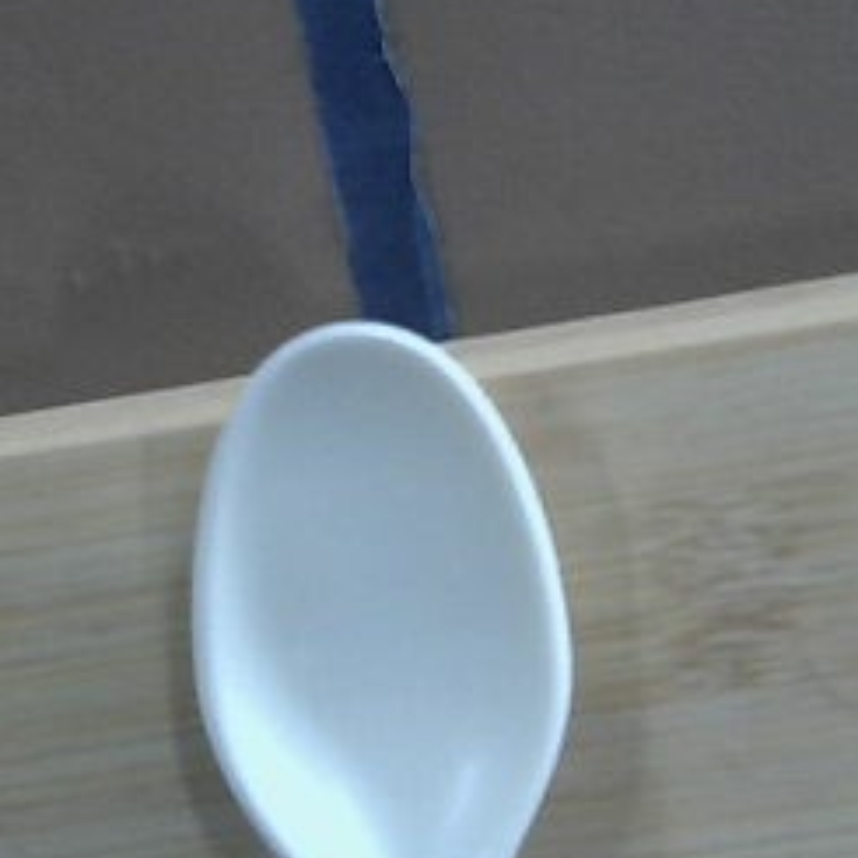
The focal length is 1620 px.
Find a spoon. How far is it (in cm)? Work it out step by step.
Location: (376, 670)
Edges: (197, 686), (572, 686)
Size in the image = 572 - 197 = 375 px
True size ≈ 3.3 cm
Distance = focal length * true size / size in the image = 1620 * 3.3 / 375 = 14.3 cm
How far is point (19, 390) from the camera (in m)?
0.170
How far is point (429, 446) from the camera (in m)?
0.142
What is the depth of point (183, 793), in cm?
15.4
